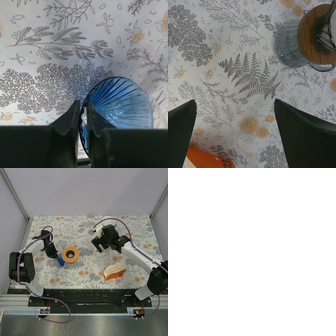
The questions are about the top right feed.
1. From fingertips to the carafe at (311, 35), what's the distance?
0.180 m
